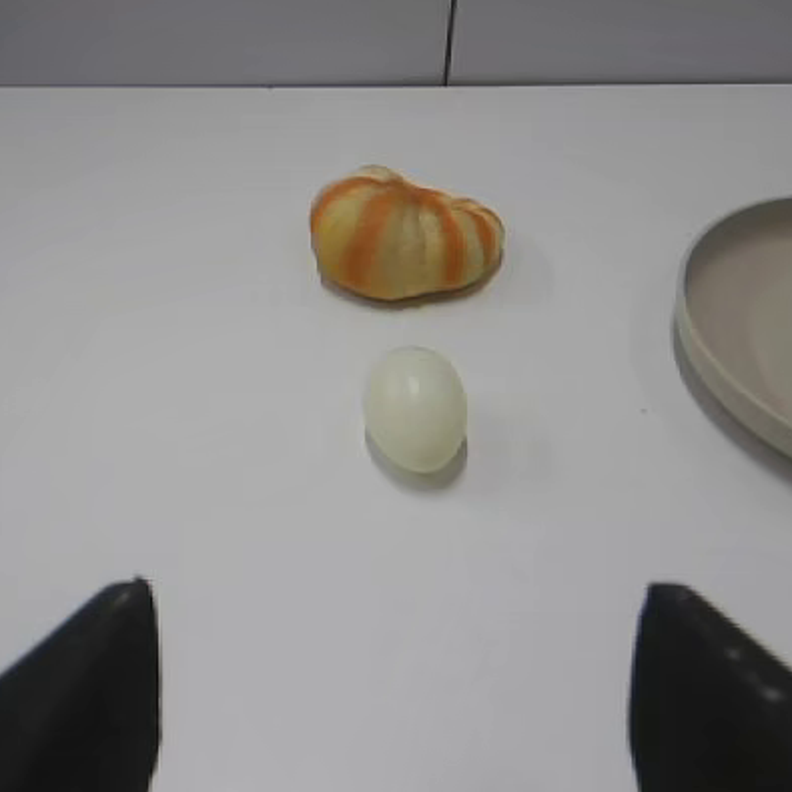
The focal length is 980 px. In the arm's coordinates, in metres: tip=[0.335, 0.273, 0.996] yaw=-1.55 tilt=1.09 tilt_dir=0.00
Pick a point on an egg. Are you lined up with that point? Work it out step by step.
Egg: at (416, 408)
Spot straight below the gripper: below the image
Gap right in the image ≈ 0.023 m
Gap up in the image ≈ 0.228 m
Image right, in the arm's axes = (cos(yaw), sin(yaw)) = (cos(-1.55), sin(-1.55)) = (0.021, -1.000)
Image up, in the arm's axes = (-sin(yaw), cos(yaw)) = (1.000, 0.021)
Move = gap right * image right + gap up * image up = 0.023 * (0.021, -1.000) + 0.228 * (1.000, 0.021) = (0.228, -0.018) m
New position = tip + move = (0.335, 0.273) + (0.228, -0.018) = (0.563, 0.255) m
Length of the move = sqrt(0.228^2 + (-0.018)^2) = 0.229 m
Lined up (within 0.02 m)? 0.229 >= 0.02, so no
